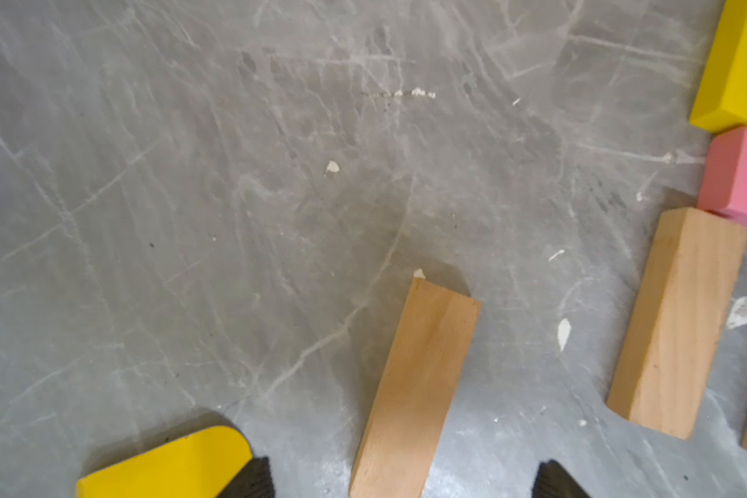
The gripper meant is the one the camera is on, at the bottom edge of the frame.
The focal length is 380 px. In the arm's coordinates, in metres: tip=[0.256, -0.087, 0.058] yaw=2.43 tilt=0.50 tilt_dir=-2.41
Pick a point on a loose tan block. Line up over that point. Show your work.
Loose tan block: at (414, 396)
Going straight down, the gripper lands at: (389, 425)
Gap right in the picture ≈ 0.008 m
Gap up in the picture ≈ 0.009 m
Picture right, in the arm's axes = (cos(yaw), sin(yaw)) = (cos(2.43), sin(2.43)) = (-0.757, 0.653)
Picture up, in the arm's axes = (-sin(yaw), cos(yaw)) = (-0.653, -0.757)
Move = gap right × picture right + gap up × picture up = 0.008 × (-0.757, 0.653) + 0.009 × (-0.653, -0.757) = (-0.012, -0.002) m
Target = tip + move = (0.256, -0.087) + (-0.012, -0.002) = (0.244, -0.089) m
Distance to move = √((-0.012)² + (-0.002)²) = 0.012 m
Already lined up (within 0.02 m)? 0.012 < 0.02, so yes
